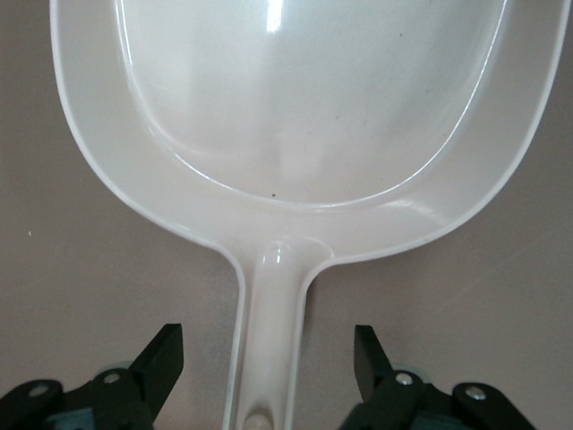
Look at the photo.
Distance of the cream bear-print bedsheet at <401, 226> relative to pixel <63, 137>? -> Can't see any cream bear-print bedsheet
